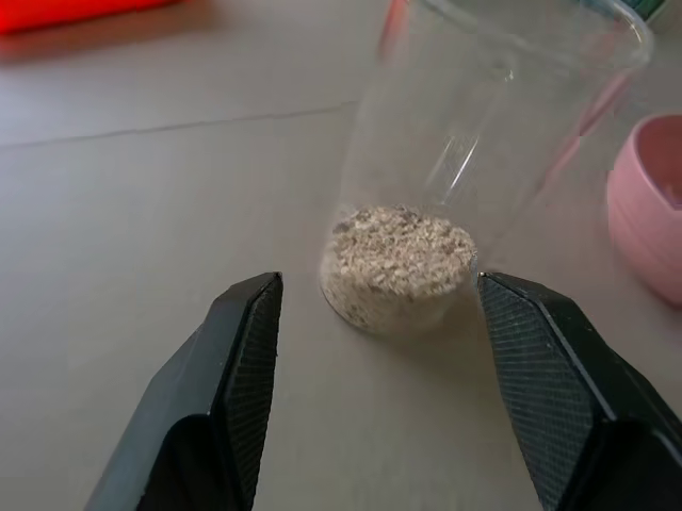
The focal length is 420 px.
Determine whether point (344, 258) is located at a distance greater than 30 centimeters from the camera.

nope

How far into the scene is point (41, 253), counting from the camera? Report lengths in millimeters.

about 171 millimeters

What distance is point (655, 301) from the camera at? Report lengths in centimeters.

about 22.3 centimeters

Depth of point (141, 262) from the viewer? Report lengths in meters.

about 0.179 meters

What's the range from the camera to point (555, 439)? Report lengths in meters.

about 0.067 meters

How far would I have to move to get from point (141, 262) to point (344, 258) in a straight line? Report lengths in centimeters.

about 8.8 centimeters

